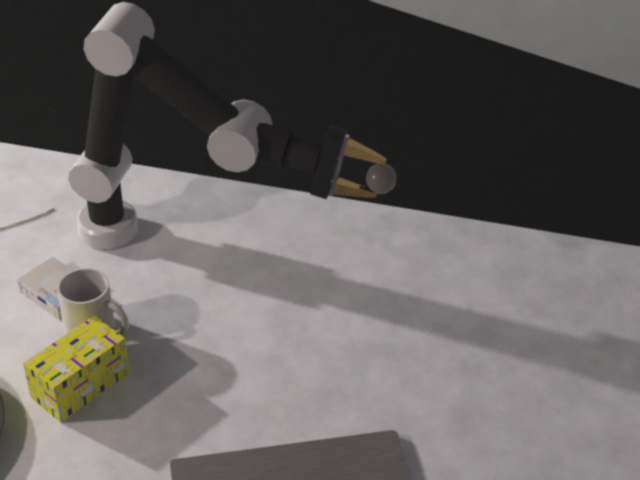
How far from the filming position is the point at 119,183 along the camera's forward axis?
1.705 m

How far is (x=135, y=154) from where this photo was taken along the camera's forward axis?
10.491 ft

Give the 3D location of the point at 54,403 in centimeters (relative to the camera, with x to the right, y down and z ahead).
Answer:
(-35.4, 21.8, 145.9)

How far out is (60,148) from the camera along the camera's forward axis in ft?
10.524

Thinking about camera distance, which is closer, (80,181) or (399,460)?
(399,460)

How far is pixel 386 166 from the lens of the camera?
1.538 metres

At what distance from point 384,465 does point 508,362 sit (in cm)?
27.3

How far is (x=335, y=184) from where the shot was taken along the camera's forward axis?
5.092 feet

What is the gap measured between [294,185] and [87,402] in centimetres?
167.1

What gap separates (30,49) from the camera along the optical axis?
360.1 centimetres

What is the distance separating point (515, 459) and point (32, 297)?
2.447 ft

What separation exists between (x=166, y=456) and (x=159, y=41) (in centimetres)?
243.6

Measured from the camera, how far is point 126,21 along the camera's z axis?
149.3cm

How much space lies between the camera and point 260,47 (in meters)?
3.655

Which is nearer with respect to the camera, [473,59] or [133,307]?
[133,307]

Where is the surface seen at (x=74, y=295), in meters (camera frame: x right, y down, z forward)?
(-0.359, 0.081, 1.599)

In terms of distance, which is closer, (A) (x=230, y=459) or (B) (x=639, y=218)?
(A) (x=230, y=459)
